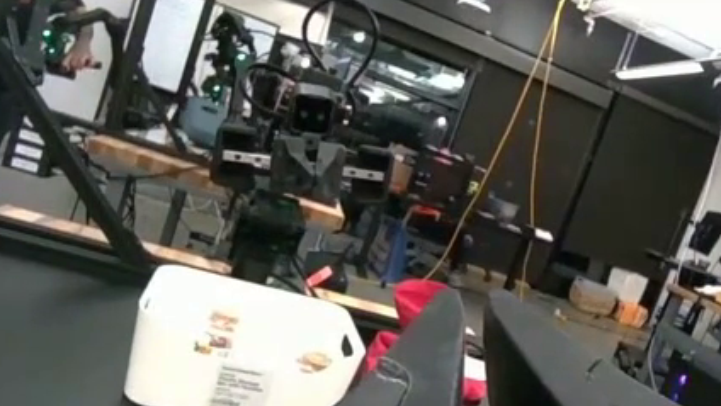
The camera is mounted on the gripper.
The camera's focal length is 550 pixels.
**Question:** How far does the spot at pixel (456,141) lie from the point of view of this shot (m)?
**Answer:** 3.57m

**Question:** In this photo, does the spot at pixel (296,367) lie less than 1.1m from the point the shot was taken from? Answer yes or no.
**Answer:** yes

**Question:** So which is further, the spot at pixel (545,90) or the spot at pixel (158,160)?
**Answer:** the spot at pixel (545,90)

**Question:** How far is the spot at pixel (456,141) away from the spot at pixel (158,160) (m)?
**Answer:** 2.42m

